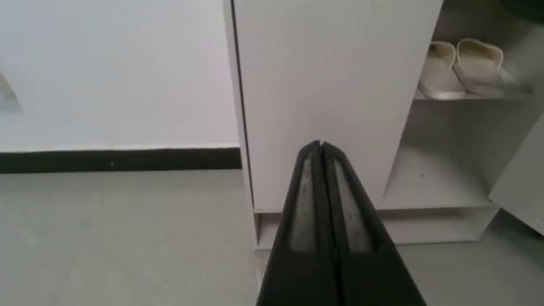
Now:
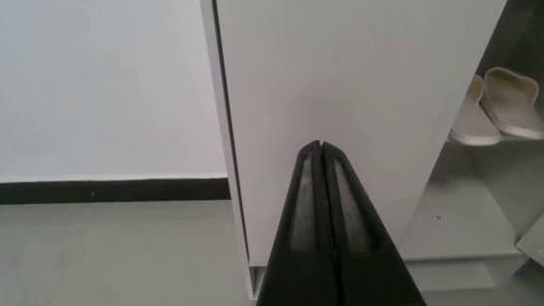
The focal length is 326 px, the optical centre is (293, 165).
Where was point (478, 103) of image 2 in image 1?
[450, 68]
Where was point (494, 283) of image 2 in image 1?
[471, 235]
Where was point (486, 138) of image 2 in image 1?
[452, 93]
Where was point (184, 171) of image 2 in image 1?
[194, 141]
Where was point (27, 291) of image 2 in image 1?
[58, 243]
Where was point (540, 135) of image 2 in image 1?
[501, 94]
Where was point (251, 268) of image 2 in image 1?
[256, 216]
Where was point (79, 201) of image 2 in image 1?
[99, 170]
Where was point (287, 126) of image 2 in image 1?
[287, 74]
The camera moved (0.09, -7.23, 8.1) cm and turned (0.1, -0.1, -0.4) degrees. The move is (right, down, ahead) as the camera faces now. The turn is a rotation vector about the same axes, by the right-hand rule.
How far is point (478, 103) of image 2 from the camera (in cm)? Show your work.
Match in image 1: (450, 68)
Lens distortion: small
Without the rotation = (450, 68) rotated by (-0.1, 0.1, 0.4) degrees = (451, 70)
Disparity in y = 70 - 103 = -33 px
Pixels from centre = 70 - 165 = -95 px
Depth = (focal length · move down - pixels from centre · move ahead) / disparity = (326 · (-7.23) - (-95) · 8.1) / (-33) = (-2356.98 - (-769.5)) / (-33) = -1587.48 / (-33) = 48.1 cm
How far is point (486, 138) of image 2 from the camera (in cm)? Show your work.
Match in image 1: (452, 93)
Lens distortion: small
Without the rotation = (452, 93) rotated by (-0.1, 0.1, 0.4) degrees = (453, 95)
Disparity in y = 95 - 138 = -43 px
Pixels from centre = 95 - 165 = -70 px
Depth = (focal length · move down - pixels from centre · move ahead) / disparity = (326 · (-7.23) - (-70) · 8.1) / (-43) = (-2356.98 - (-567)) / (-43) = -1789.98 / (-43) = 41.6 cm
